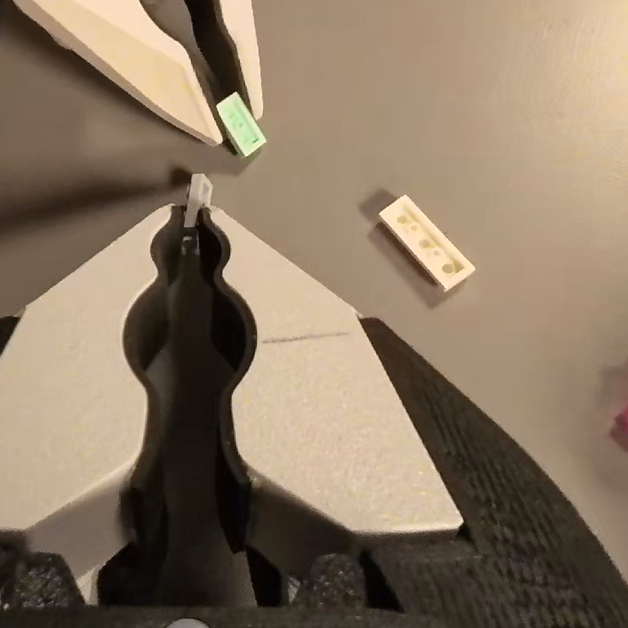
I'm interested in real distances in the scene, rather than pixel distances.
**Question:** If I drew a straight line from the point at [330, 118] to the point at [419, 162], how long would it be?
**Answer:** Somewhere around 2.7 cm.

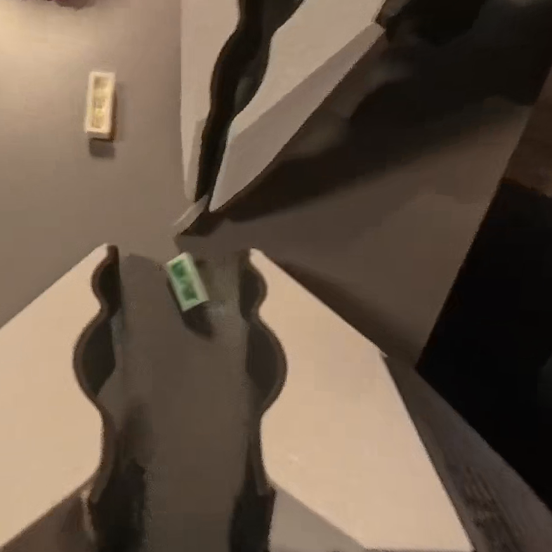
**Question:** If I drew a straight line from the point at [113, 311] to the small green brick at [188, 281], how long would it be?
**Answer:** Somewhere around 2.6 cm.

